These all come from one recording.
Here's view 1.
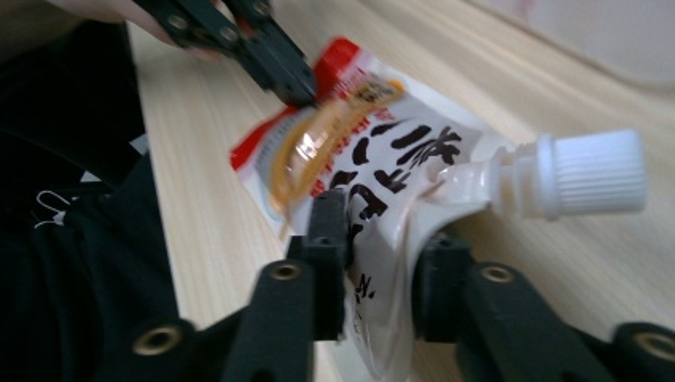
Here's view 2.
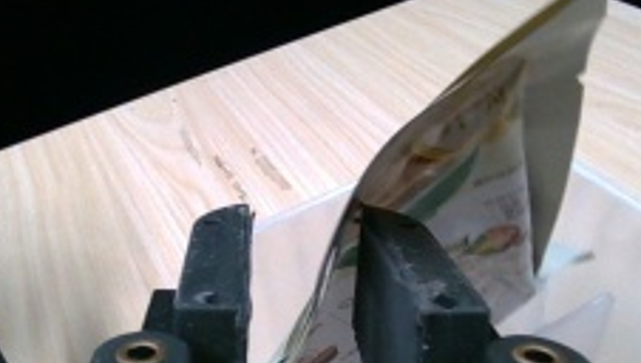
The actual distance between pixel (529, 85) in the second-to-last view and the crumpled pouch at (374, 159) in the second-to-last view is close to 8 cm.
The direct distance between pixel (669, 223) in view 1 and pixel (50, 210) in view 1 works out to 134 cm.
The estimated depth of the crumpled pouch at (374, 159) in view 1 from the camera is 11 cm.
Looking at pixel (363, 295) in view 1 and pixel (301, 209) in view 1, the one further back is pixel (301, 209) in view 1.
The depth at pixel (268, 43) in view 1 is 16 cm.
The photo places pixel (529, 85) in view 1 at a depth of 14 cm.
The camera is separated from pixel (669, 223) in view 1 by 10 cm.
